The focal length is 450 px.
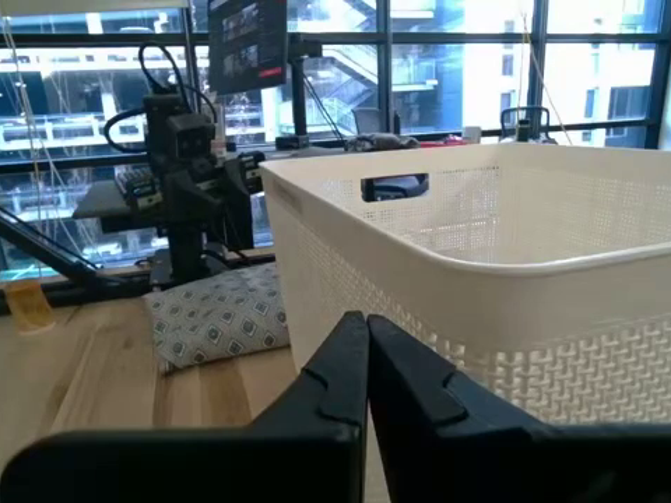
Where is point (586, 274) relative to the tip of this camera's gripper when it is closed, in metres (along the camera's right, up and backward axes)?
(0.062, 0.013, -0.017)

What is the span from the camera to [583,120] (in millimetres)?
3608

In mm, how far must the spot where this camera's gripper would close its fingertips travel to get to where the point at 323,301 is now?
164

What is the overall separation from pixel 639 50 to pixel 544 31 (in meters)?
0.889

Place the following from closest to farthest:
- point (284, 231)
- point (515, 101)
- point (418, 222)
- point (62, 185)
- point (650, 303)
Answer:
point (650, 303), point (284, 231), point (418, 222), point (62, 185), point (515, 101)

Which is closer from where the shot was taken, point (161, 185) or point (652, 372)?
point (652, 372)

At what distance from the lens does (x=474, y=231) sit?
0.521 m

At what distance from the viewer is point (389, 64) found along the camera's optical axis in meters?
3.061

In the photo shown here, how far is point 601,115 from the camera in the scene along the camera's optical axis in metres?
3.638

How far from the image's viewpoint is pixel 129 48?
8.469ft

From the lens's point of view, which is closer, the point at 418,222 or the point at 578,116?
the point at 418,222

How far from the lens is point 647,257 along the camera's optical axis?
13.2cm

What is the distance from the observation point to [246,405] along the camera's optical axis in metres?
0.420

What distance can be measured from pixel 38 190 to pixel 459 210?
2.886m

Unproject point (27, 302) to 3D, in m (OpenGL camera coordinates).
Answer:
(-0.407, -0.067, -0.581)

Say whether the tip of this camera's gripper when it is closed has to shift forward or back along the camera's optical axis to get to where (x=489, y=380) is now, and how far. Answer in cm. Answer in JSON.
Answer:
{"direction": "forward", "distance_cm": 2.7}

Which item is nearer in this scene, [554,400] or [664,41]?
[554,400]

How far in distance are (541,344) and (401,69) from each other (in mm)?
3291

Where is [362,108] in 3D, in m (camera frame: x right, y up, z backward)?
(0.186, 0.987, -3.118)

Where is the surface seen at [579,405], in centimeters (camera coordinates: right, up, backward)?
(7.9, -5.0, -14.7)

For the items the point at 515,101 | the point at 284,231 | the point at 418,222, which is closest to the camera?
the point at 284,231

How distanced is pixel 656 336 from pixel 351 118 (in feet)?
10.233

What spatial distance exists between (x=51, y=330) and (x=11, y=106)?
8.593 ft

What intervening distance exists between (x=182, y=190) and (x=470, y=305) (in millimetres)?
475

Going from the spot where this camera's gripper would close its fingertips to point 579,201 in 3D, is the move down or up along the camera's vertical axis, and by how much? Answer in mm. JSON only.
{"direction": "up", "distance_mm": 65}

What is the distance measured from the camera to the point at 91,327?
598 mm

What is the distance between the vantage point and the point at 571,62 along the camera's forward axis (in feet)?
11.362
